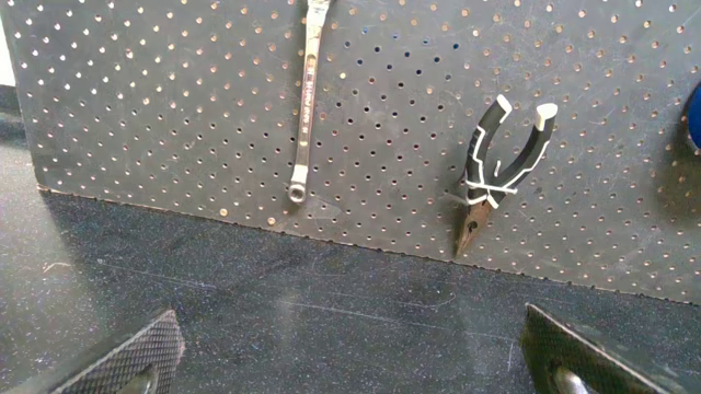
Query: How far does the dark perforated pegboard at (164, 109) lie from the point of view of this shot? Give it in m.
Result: 0.336 metres.
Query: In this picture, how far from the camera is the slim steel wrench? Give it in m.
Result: 0.318 metres.
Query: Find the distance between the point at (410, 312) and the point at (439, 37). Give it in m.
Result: 0.233 metres.
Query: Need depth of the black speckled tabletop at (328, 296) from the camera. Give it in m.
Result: 0.309 metres.
